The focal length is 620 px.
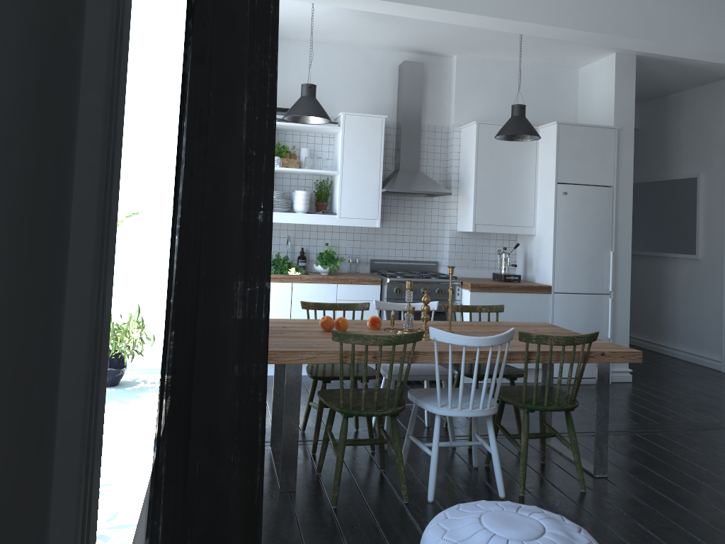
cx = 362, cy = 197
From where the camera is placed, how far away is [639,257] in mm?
7894

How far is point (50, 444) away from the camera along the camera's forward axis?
0.60 metres

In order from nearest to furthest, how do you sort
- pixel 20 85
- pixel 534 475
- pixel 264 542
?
pixel 20 85, pixel 264 542, pixel 534 475

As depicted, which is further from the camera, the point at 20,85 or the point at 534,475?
the point at 534,475

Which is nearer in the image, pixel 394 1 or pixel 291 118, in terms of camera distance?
pixel 394 1

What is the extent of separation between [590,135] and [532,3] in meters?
2.04

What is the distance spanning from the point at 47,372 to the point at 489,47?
5821 mm

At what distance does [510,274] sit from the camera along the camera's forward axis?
5.84 metres

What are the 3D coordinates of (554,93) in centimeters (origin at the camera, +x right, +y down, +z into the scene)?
(199, -108, 648)

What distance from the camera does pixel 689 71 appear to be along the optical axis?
6.50m

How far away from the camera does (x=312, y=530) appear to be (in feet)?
8.83

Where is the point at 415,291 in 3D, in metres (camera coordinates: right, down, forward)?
(0.47, 0.83, 5.52)

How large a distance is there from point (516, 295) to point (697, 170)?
306 centimetres

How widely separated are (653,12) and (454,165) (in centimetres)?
238

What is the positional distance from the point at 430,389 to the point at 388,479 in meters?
0.51

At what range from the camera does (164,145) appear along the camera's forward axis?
227 centimetres

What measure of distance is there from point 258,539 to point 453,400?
9.91 ft

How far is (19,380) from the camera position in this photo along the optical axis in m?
0.49

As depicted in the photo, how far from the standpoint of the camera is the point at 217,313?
0.34 meters

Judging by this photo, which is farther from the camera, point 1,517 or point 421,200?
point 421,200

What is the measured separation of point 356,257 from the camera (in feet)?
19.6

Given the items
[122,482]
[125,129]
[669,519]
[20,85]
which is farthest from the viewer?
[669,519]

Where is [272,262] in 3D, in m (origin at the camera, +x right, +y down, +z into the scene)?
(-0.80, 0.58, 5.55)
